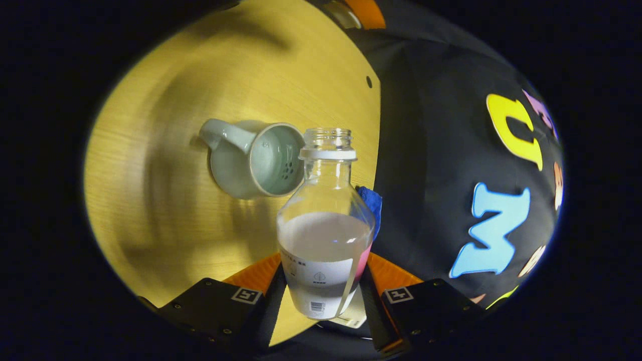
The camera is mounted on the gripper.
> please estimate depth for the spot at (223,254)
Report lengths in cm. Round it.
about 16 centimeters
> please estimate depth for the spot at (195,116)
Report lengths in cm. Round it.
about 12 centimeters
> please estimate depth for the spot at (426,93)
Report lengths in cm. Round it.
about 39 centimeters
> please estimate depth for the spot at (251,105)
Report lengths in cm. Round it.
about 17 centimeters
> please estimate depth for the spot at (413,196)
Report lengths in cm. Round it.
about 42 centimeters
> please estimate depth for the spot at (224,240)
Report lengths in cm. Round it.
about 17 centimeters
